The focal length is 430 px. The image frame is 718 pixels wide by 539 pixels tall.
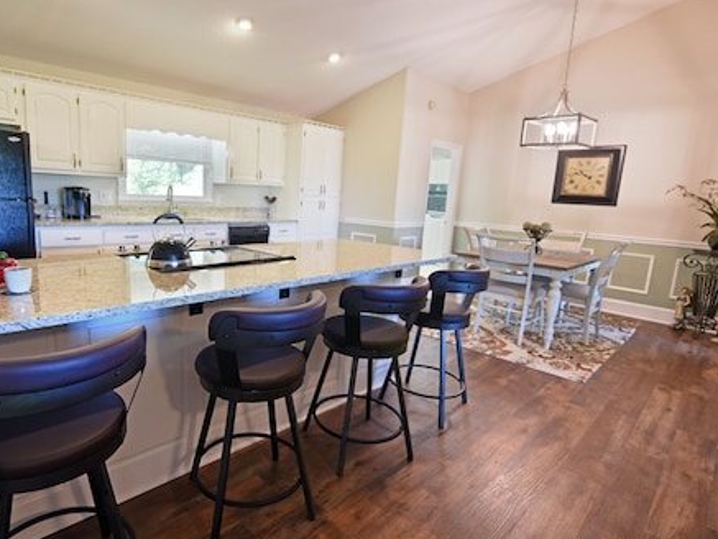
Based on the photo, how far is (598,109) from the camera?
5.32m

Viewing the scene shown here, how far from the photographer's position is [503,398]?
2.99 meters

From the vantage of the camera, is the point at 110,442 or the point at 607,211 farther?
the point at 607,211

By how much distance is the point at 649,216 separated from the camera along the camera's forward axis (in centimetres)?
518

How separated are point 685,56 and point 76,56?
5860 millimetres

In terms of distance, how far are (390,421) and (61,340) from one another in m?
1.79

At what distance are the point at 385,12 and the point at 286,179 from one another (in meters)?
2.20

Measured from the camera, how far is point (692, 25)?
479cm

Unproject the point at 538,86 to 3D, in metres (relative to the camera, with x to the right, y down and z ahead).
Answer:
(2.11, -2.24, 5.64)

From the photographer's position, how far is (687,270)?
5.08 m

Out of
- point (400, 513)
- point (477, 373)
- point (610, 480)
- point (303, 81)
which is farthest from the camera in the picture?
point (303, 81)

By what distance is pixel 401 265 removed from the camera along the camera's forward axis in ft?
7.90

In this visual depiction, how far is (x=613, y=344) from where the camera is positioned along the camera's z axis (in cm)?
433

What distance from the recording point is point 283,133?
5.20 metres

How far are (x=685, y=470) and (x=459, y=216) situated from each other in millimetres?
4403

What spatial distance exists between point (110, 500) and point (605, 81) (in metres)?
6.00

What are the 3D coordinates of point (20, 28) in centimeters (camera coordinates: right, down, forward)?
(-259, -184, 290)

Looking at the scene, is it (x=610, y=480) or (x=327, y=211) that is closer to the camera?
(x=610, y=480)

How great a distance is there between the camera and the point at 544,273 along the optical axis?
377 cm

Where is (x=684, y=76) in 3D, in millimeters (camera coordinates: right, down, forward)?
(3198, -1952, 4886)

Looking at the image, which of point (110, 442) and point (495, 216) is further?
point (495, 216)

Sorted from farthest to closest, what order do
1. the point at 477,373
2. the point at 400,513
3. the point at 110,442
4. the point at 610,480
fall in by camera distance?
the point at 477,373 > the point at 610,480 > the point at 400,513 > the point at 110,442

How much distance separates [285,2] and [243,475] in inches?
132
